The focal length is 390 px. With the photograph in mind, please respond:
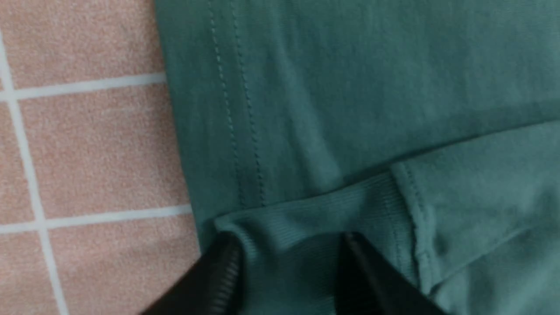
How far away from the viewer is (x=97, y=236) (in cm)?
12.5

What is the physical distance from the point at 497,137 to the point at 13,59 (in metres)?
0.142

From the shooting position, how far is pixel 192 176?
11.7cm

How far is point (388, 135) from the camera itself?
0.115 meters

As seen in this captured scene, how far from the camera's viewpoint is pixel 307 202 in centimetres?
11.5

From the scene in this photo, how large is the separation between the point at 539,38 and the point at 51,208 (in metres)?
0.153

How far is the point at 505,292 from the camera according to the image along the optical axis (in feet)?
0.386

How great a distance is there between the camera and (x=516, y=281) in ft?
0.385

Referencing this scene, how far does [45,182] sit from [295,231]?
0.257 ft

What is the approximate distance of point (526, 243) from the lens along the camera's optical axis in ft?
0.388

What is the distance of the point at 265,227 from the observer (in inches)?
4.47

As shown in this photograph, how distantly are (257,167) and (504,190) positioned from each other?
71mm

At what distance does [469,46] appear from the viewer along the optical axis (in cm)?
11.2

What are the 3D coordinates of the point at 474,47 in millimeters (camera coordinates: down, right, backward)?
(-33, 54, -112)

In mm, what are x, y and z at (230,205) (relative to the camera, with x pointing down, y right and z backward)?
(13, -15, -116)

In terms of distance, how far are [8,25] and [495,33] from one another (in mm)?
139

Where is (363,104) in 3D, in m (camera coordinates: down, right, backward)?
(-0.017, 0.023, -0.114)

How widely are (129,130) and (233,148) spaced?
3.3 cm
